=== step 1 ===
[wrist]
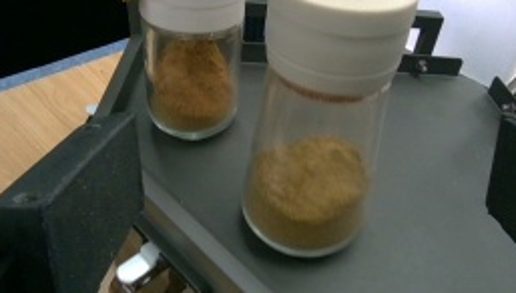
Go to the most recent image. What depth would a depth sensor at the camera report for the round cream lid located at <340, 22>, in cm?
13.1 cm.
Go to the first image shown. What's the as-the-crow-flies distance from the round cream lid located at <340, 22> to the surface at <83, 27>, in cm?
126.6 cm.
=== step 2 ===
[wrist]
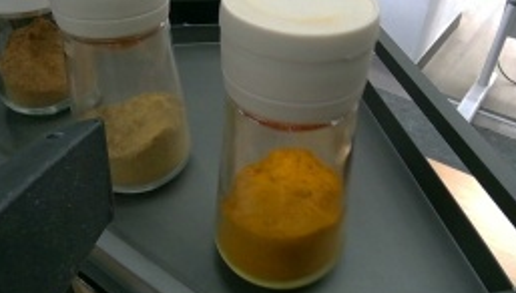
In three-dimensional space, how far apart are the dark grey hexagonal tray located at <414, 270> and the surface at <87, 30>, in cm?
17.8 cm.
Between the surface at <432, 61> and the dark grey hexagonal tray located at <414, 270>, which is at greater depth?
The surface at <432, 61>.
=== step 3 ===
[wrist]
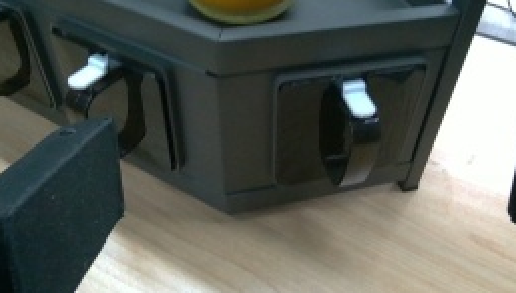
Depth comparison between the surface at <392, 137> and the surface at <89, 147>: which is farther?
The surface at <392, 137>.
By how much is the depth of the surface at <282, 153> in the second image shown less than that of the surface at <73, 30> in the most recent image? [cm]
5.9 cm.
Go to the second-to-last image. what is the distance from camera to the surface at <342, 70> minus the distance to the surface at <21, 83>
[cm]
-13.4 cm.
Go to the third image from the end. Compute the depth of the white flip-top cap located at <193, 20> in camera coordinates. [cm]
20.5 cm.
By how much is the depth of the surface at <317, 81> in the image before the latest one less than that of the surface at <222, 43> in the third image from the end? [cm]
9.0 cm.
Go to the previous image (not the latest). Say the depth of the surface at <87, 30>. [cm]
18.1 cm.
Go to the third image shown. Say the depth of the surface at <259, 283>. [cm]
22.5 cm.
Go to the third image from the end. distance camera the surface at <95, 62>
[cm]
52.3 cm.
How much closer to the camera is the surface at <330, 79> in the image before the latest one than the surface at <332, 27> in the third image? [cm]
4.2 cm.
